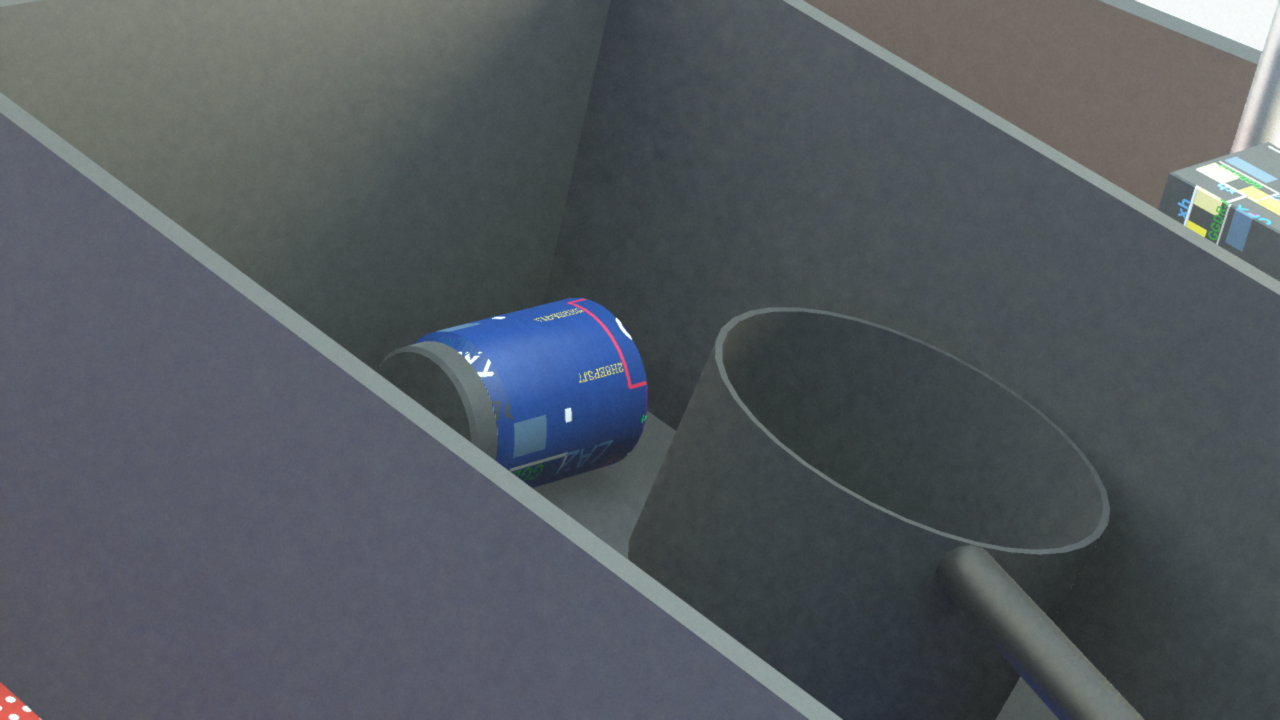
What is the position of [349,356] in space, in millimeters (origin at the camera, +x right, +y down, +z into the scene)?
(-97, -1, 1225)

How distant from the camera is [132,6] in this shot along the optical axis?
1457mm

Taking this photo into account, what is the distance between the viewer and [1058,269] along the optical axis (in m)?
1.500

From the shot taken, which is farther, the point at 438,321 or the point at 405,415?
the point at 438,321

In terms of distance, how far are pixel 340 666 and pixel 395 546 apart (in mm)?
58

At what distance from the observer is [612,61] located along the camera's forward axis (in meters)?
1.665

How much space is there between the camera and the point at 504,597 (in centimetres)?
118.0

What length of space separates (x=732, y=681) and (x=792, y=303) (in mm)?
518

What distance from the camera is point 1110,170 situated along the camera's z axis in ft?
6.560

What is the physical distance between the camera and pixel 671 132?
1.647 meters

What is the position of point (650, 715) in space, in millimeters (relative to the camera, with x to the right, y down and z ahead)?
(3, 110, 1140)

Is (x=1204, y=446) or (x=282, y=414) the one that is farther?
(x=1204, y=446)

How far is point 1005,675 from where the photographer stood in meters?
1.437

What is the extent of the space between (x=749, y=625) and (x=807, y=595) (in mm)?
28

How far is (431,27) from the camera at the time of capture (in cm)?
158.5

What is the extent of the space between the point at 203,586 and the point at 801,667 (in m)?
0.243

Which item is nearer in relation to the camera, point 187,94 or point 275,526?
point 275,526
